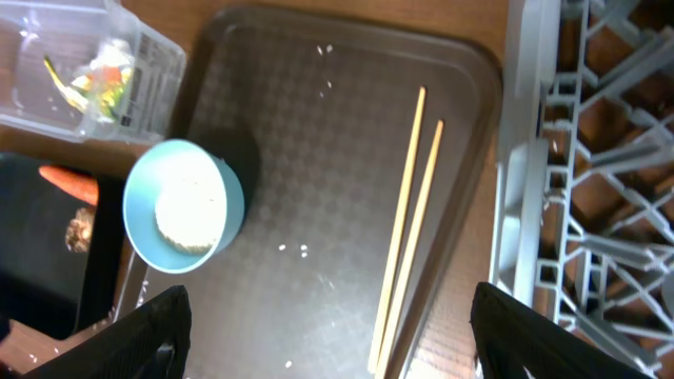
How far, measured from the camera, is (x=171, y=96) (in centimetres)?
36.0

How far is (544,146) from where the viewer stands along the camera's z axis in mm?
171

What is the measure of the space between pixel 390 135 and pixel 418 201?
0.06 m

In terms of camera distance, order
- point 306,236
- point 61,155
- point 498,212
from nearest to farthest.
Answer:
point 498,212 → point 306,236 → point 61,155

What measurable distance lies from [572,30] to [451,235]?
0.576ft

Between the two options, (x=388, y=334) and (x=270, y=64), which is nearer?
(x=388, y=334)

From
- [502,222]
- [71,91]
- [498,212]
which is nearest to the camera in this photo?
[502,222]

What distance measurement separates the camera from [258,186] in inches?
13.09

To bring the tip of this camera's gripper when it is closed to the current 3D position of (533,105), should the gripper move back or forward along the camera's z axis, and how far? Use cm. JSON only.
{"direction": "forward", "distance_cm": 7.9}

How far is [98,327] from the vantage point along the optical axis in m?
0.38

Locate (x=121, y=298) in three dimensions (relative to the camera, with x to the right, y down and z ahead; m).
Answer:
(-0.241, 0.126, 0.384)

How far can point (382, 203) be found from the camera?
292 mm

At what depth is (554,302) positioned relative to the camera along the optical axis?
236mm

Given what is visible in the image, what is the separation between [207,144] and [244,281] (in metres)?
0.14

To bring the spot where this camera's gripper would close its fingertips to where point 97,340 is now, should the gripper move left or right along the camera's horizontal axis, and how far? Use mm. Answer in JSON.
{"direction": "left", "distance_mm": 43}

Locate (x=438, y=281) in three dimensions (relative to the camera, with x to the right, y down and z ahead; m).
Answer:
(0.084, 0.075, 0.273)

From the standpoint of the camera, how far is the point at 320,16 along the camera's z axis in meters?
0.32

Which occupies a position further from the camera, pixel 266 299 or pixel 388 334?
pixel 266 299

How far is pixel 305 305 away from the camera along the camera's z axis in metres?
0.31

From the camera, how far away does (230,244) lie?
1.115 feet

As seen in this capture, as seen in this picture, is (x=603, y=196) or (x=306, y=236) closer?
(x=603, y=196)

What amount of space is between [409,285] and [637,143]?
18.3 cm

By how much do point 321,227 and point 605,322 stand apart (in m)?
0.22

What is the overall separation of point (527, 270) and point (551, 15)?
0.426 feet

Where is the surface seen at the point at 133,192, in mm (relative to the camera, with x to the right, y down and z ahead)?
(-195, 4, 330)

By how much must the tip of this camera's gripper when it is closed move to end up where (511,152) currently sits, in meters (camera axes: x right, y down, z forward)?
(0.112, -0.057, 0.120)

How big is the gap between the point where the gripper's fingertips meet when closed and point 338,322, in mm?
222
